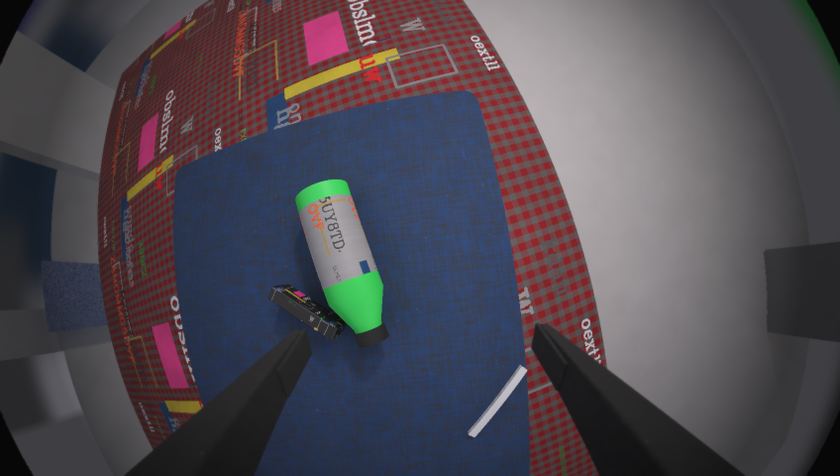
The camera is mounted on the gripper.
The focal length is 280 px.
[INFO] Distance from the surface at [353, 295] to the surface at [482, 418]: 7 in
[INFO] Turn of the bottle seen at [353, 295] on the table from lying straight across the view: 69 deg
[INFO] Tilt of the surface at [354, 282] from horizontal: 22 deg
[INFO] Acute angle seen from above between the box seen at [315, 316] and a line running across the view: 27 deg
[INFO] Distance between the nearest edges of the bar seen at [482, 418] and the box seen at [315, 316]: 7 in
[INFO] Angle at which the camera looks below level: 84 deg
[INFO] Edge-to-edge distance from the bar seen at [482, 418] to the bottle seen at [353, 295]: 5 in
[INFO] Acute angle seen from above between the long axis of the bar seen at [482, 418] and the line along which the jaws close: 56 deg
